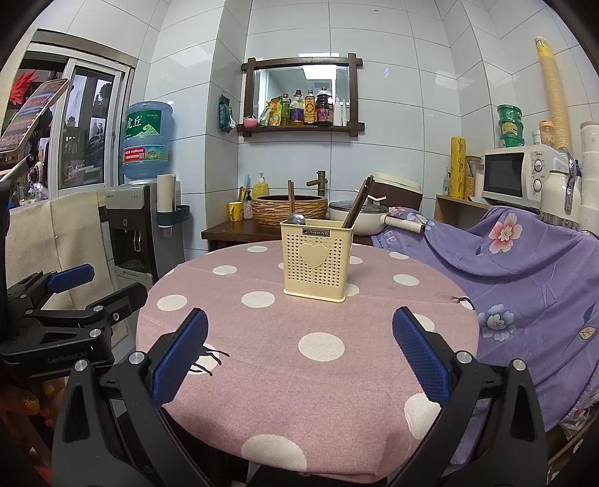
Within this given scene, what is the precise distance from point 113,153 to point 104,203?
0.304 metres

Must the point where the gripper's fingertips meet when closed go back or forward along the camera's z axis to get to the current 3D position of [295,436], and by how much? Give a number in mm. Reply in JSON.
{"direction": "forward", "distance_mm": 48}

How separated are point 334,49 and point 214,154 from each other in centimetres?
106.1

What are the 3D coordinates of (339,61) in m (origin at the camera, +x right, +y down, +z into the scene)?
(0.256, -1.132, 1.103)

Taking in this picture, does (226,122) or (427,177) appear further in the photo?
(427,177)

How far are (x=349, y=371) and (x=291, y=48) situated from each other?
173.4 centimetres

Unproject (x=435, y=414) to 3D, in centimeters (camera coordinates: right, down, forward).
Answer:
(16.2, 20.6, 17.8)

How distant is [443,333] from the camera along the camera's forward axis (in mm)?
331

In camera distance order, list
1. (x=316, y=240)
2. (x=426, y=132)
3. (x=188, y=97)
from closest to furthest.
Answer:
(x=316, y=240) → (x=188, y=97) → (x=426, y=132)

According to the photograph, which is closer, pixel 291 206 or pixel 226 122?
pixel 291 206

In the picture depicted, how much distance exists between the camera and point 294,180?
4.582 feet

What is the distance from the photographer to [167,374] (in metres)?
0.066

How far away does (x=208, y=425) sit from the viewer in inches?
7.06

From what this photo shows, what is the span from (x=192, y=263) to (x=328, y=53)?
1.484 metres

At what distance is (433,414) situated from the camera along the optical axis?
18.0 centimetres

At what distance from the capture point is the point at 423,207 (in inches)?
51.76

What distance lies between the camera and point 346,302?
46.1 cm

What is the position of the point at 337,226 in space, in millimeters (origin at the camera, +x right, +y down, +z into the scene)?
(82, -34, 488)

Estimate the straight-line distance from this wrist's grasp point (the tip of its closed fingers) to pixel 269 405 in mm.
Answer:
184

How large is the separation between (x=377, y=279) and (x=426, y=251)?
1.329 feet

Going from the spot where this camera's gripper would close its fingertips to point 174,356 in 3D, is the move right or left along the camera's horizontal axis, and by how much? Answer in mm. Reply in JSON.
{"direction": "left", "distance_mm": 51}

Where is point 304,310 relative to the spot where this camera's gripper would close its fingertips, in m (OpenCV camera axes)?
(0.010, 0.097, 0.307)

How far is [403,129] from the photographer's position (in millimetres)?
1207

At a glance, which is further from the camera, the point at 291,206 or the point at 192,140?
the point at 192,140

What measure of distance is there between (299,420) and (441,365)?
8.26 inches

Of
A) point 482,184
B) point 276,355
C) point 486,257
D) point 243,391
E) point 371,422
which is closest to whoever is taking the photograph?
point 371,422

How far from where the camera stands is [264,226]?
3.578 ft
